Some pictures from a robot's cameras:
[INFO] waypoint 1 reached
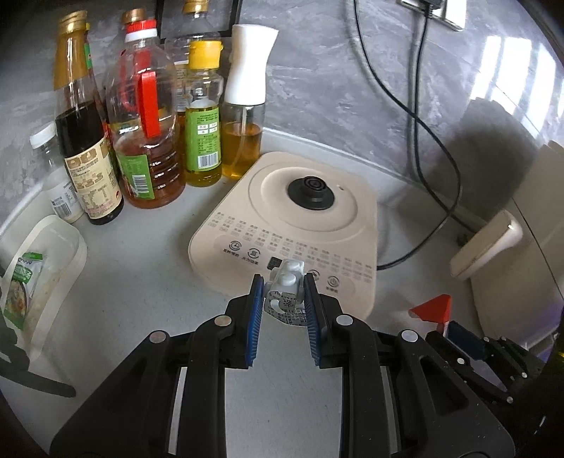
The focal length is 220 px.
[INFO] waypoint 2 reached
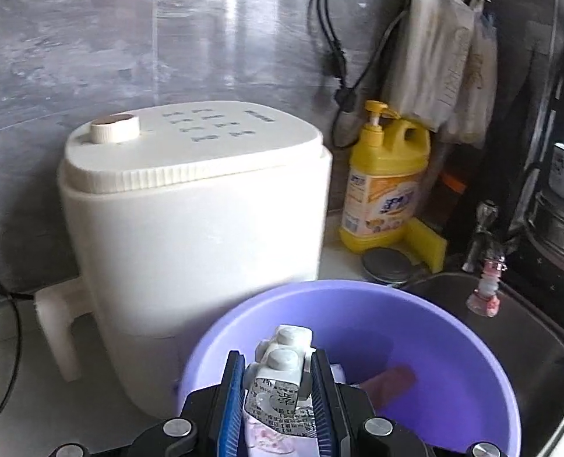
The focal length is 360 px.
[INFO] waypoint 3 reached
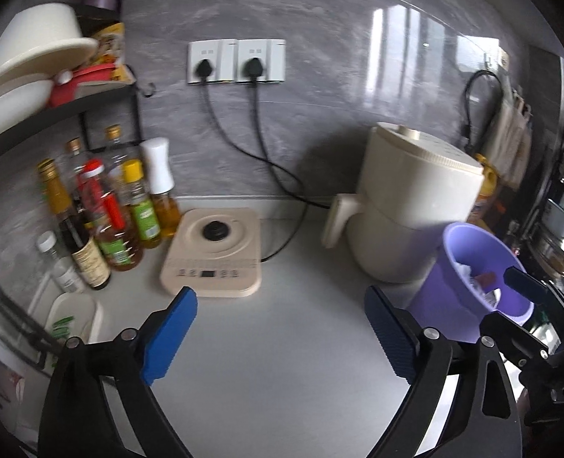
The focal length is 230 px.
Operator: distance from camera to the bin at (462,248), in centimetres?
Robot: approx. 29.1 cm
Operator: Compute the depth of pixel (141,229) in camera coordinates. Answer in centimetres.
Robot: approx. 38.1 cm
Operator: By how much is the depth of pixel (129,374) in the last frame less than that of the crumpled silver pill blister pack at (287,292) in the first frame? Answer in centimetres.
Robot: 6.3 cm
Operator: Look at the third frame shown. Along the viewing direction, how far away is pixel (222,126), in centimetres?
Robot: approx. 39.9 cm
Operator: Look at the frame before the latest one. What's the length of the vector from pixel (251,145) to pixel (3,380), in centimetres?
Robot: approx. 39.7 cm
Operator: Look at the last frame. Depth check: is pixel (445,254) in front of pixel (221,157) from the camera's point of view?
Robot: yes
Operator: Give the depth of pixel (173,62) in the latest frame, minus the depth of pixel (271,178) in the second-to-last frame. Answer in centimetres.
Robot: 7.9 cm
